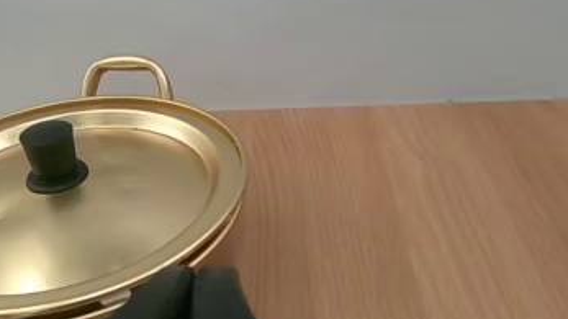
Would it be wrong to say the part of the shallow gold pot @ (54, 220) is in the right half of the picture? Yes
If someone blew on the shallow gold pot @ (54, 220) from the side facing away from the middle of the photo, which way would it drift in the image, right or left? Right
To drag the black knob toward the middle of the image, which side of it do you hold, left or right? Right
